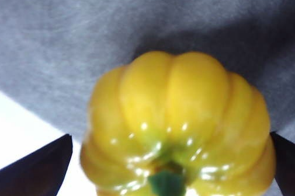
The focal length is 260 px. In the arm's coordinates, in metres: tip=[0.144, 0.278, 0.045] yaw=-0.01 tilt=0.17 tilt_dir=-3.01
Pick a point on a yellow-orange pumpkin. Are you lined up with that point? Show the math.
Yellow-orange pumpkin: pixel (176, 115)
Spot straight below the gripper: (171, 142)
Offset right in the picture ≈ 0.006 m
Offset up in the picture ≈ 0.030 m
Picture right, in the arm's axes = (cos(yaw), sin(yaw)) = (cos(-0.01), sin(-0.01)) = (1.000, -0.010)
Picture up, in the arm's axes = (-sin(yaw), cos(yaw)) = (0.010, 1.000)
Move = offset right · picture right + offset up · picture up = 0.006 · (1.000, -0.010) + 0.030 · (0.010, 1.000) = (0.006, 0.030) m
Target = tip + move = (0.144, 0.278) + (0.006, 0.030) = (0.150, 0.308) m
Distance to move = √(0.006² + 0.030²) = 0.031 m
Lined up (within 0.02 m)? 0.031 ≥ 0.02, so no
